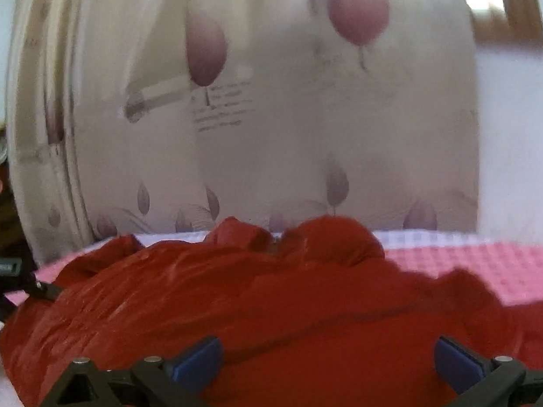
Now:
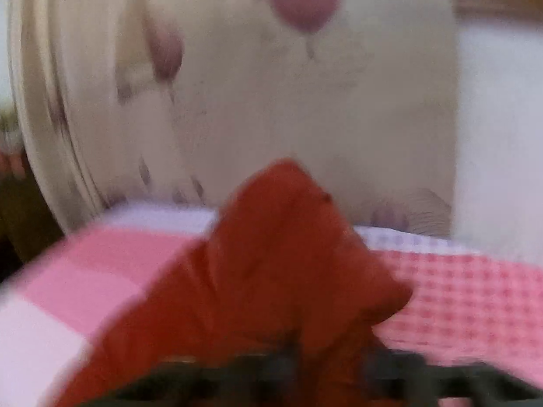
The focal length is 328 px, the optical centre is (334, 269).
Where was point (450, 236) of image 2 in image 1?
[476, 230]
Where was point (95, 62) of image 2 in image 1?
[109, 75]
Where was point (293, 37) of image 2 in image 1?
[343, 51]
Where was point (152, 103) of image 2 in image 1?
[169, 119]
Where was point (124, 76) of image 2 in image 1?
[140, 92]
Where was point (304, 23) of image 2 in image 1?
[356, 38]
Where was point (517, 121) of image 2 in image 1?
[526, 127]
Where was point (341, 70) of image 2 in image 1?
[384, 82]
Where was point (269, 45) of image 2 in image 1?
[318, 57]
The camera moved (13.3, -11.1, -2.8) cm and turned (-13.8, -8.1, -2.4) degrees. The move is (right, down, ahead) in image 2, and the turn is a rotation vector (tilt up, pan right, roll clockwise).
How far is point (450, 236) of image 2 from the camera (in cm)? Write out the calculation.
Match in image 1: (476, 230)
Lens distortion: too large to triangulate
Depth by eye: about 45.8 cm
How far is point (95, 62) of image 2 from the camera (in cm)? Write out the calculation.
Match in image 1: (109, 75)
Lens distortion: too large to triangulate
Depth by eye: about 51.1 cm
